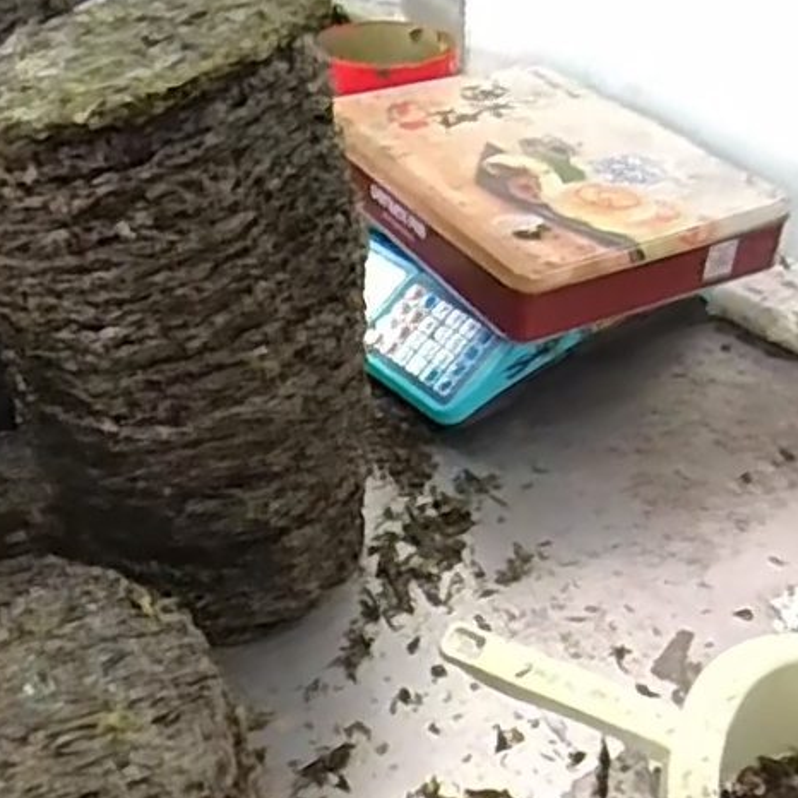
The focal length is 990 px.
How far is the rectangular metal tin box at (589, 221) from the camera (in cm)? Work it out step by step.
Edge pixels: (399, 246), (760, 179)
Real span ≈ 34.2 cm
Span in pixels = √((760 - 399)² + (246 - 179)²) = 367 px
Depth = focal length · real span / span in pixels = 990 · 34.2 / 367 = 92.3 cm
